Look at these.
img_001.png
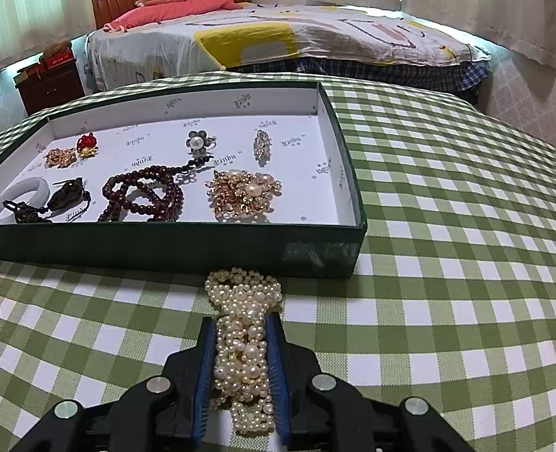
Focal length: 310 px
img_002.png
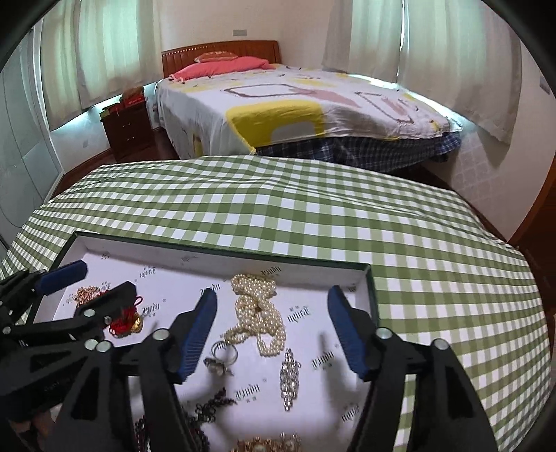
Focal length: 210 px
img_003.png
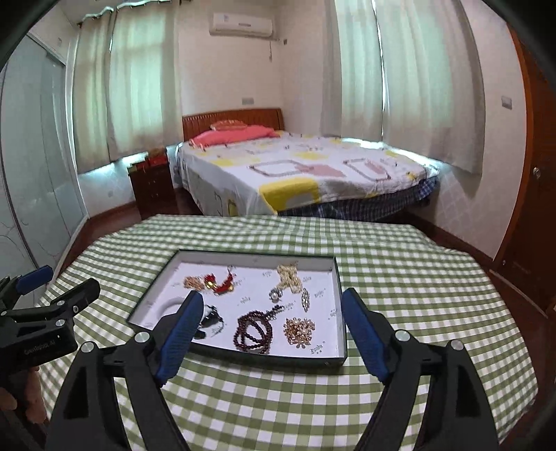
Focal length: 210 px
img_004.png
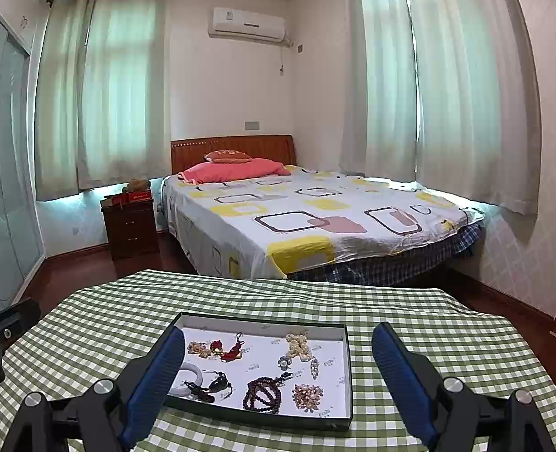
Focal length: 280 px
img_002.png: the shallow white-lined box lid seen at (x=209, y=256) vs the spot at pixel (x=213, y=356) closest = spot at pixel (x=213, y=356)
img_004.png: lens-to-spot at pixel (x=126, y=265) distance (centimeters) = 203
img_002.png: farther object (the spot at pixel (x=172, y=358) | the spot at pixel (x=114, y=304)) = spot at pixel (x=114, y=304)
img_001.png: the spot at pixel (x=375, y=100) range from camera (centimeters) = 34
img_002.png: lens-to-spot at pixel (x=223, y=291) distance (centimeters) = 18
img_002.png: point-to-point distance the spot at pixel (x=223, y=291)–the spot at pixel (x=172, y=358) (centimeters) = 11
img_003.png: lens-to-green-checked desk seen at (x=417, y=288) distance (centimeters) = 34
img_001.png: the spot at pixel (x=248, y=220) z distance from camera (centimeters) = 18
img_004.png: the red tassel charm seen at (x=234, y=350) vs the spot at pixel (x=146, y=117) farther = spot at pixel (x=146, y=117)
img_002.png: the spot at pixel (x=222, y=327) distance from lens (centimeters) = 16
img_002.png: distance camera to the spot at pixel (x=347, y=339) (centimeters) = 9
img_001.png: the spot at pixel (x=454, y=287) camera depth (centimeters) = 14
